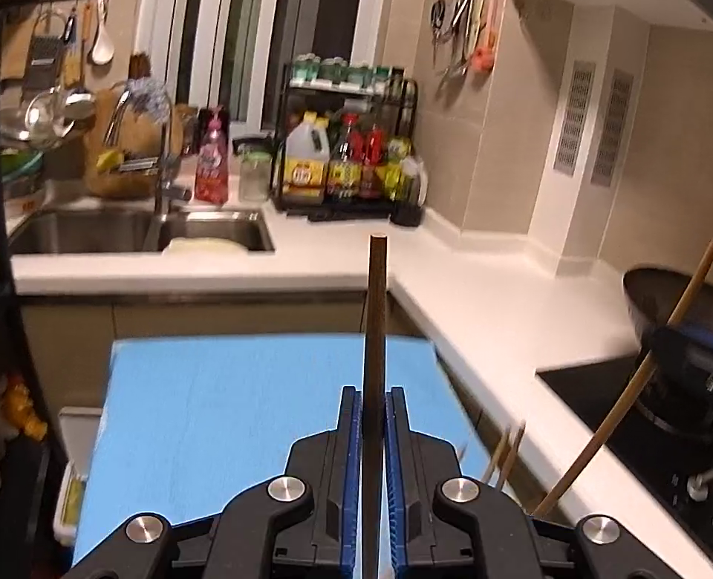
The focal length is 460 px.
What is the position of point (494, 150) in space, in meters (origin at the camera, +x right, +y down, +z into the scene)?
(0.336, -0.342, 1.051)

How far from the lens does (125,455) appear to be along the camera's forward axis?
1.606ft

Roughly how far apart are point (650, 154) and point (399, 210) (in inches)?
28.33

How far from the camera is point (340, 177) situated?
127.9cm

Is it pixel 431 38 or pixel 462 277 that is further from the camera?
pixel 431 38

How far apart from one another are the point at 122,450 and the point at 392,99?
46.74 inches

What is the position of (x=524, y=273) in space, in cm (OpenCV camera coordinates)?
(41.9, -4.0, 108.7)

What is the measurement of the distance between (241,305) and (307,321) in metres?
0.15

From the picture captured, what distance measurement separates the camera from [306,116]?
121.3 cm

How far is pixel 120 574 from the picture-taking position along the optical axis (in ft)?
0.17

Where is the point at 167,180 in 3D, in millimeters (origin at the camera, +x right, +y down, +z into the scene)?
(-530, -302, 1178)

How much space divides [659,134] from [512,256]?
1.707 feet

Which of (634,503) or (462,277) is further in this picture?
(462,277)

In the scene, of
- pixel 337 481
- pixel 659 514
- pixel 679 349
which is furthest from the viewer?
pixel 659 514

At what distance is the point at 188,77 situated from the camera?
1274 mm

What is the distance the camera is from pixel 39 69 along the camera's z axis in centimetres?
98.6

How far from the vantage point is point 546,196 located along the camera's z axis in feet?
3.64

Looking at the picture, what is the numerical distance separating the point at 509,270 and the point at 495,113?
0.39 m

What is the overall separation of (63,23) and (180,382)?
1.14 meters

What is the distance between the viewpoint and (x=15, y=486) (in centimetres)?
68.4

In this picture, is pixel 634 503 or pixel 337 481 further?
pixel 634 503

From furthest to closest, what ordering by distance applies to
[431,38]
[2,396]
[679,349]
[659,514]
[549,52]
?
[431,38] > [549,52] > [2,396] > [659,514] > [679,349]

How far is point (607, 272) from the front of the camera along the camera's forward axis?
1.08 m
